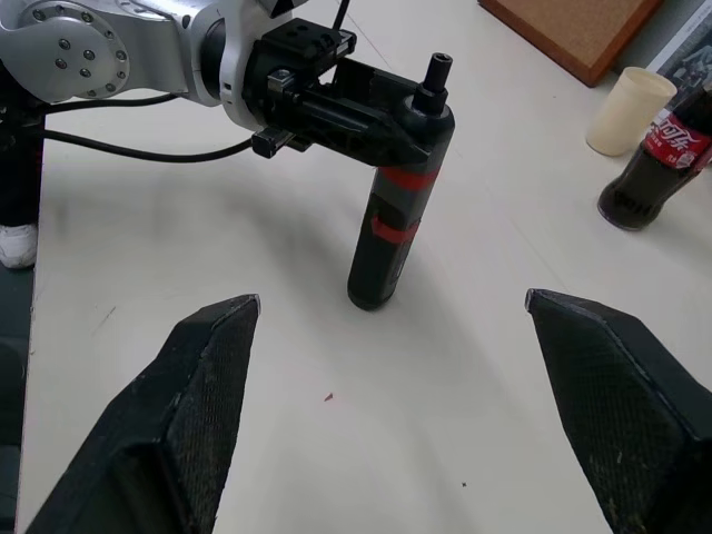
Q1. what is distance of the spot at [313, 387] to the camera
A rough figure will do.
A1. 27 centimetres

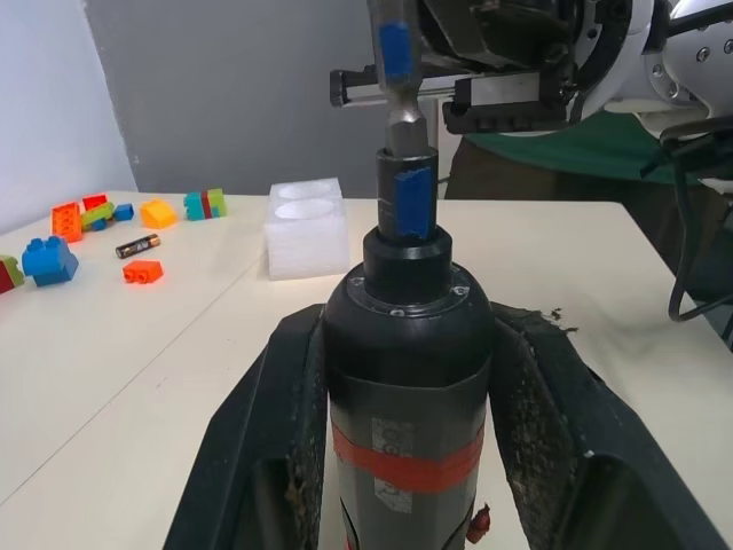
Q2. what is distance of the spot at [695, 124] to the camera
A rough figure will do.
A2. 21 centimetres

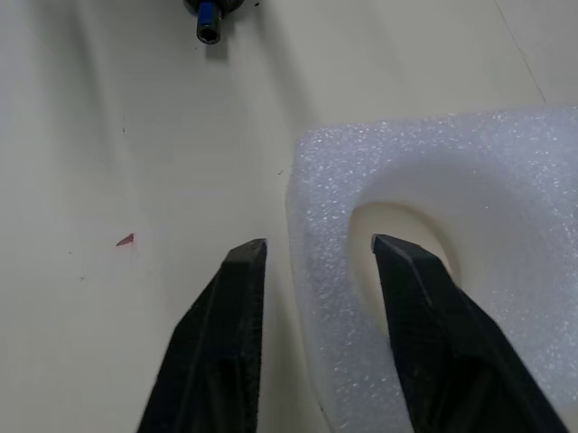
Q3. what is distance of the spot at [386, 401] to the camera
A rough figure will do.
A3. 8 centimetres

